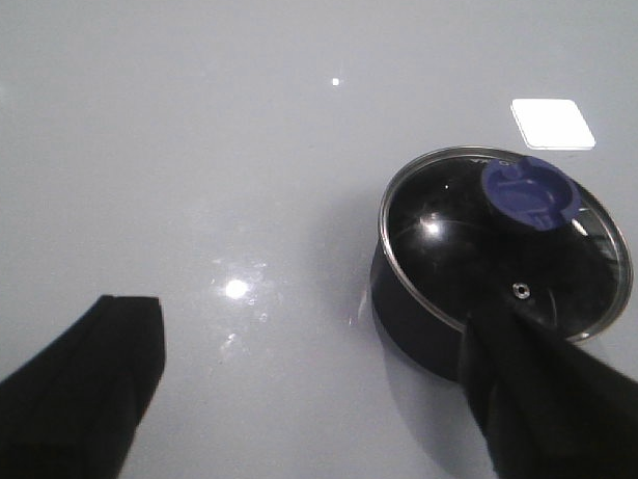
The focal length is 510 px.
| point x=195, y=52 distance to camera | 24in |
| point x=166, y=368 depth from viewpoint | 15in |
| point x=26, y=121 z distance from camera | 20in |
| farther from camera (point x=135, y=261 vs point x=584, y=118) | point x=584, y=118 |
| camera range to point x=179, y=145 | 20in |
| depth of point x=382, y=315 | 15in |
